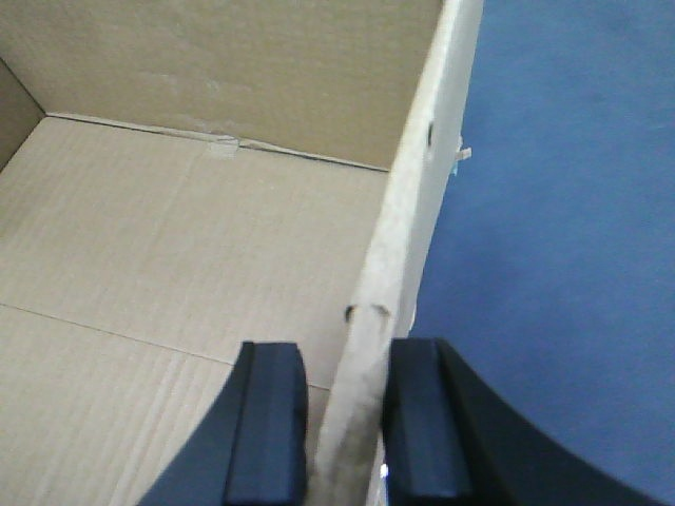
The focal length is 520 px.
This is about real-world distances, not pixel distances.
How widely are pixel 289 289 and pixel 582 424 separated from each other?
245 mm

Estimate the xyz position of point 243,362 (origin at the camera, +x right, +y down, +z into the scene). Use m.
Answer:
(-0.018, 0.024, 0.098)

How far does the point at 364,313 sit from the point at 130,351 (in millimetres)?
241

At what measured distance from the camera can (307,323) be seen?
29.7 centimetres

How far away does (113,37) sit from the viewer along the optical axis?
30.6 centimetres

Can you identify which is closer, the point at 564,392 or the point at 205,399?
the point at 205,399

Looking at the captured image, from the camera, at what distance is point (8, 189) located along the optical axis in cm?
36.6

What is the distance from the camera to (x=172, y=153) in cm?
37.1

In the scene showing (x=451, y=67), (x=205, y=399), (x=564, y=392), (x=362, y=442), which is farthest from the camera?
(x=564, y=392)

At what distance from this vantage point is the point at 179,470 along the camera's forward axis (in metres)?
0.072

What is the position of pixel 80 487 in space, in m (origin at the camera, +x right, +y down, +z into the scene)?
(-0.132, 0.129, 0.268)

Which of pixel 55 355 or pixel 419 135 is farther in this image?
pixel 55 355

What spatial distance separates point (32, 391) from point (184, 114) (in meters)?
0.194

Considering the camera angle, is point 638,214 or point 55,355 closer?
point 55,355

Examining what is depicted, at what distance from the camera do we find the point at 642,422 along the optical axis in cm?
38.1

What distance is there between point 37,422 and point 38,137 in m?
0.210

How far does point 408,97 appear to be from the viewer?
281 mm

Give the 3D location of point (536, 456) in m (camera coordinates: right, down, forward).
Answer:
(0.026, 0.029, 0.069)

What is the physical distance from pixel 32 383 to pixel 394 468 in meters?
0.287

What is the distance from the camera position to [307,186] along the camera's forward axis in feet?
1.142

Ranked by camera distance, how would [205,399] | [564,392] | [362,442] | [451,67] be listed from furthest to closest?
[564,392] → [205,399] → [451,67] → [362,442]

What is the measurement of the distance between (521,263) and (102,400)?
0.335 meters

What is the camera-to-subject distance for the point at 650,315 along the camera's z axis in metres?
0.421
